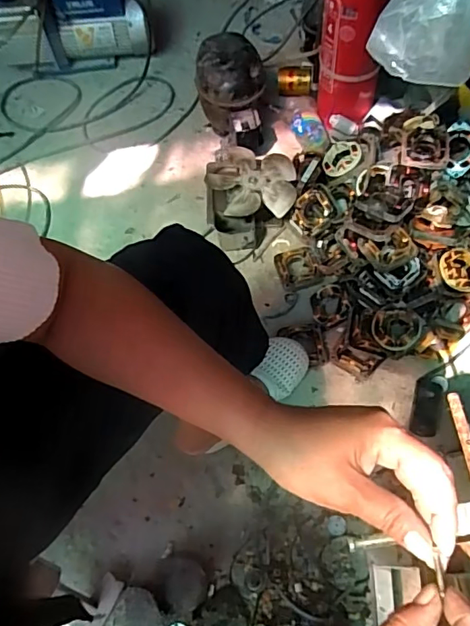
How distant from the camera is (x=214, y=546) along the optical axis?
30.82 inches

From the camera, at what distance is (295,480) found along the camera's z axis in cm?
31.1

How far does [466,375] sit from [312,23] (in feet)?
2.81

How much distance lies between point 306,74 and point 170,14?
21.45 inches

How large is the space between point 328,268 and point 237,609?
1.928 ft

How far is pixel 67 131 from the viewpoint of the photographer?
120.2 cm

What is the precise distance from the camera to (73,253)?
400mm

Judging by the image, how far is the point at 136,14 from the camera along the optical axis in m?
1.18

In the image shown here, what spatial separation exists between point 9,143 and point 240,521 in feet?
3.25

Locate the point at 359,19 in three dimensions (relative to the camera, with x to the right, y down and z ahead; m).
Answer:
(0.230, -0.535, 0.909)

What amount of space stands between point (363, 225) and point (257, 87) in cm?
41.6

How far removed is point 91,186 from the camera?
1122mm

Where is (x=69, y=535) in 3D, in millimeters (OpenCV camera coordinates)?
(-257, 350, 803)

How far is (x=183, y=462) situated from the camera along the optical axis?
0.85 meters

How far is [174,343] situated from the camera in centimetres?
36.0

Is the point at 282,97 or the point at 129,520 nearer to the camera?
the point at 129,520

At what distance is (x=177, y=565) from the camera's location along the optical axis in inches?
29.75

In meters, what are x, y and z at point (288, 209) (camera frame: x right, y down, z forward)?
(0.108, -0.201, 0.983)

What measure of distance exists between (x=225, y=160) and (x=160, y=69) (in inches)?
14.14
